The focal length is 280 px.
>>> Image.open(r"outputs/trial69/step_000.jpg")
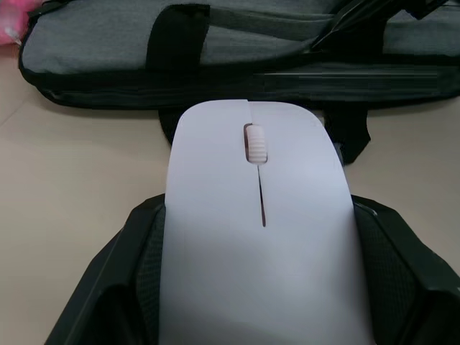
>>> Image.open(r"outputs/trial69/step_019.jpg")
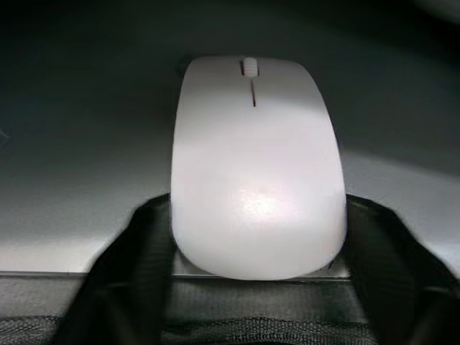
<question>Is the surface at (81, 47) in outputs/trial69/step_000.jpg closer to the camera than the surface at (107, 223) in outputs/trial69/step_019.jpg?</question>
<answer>nope</answer>
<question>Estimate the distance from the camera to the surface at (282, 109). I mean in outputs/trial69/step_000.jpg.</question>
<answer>10.3 centimetres</answer>
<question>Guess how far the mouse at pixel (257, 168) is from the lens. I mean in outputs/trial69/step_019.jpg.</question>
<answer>7.5 centimetres</answer>
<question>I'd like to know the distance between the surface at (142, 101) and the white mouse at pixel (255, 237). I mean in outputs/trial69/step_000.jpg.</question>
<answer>16.4 centimetres</answer>
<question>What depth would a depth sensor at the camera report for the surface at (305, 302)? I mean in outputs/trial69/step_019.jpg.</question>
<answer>8.0 centimetres</answer>
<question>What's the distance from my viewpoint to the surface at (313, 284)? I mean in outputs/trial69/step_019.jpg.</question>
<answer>8.4 centimetres</answer>
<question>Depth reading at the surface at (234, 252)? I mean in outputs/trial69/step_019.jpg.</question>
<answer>6.9 centimetres</answer>
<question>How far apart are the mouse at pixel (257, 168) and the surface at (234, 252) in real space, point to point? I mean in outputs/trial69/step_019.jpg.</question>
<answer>2.2 centimetres</answer>
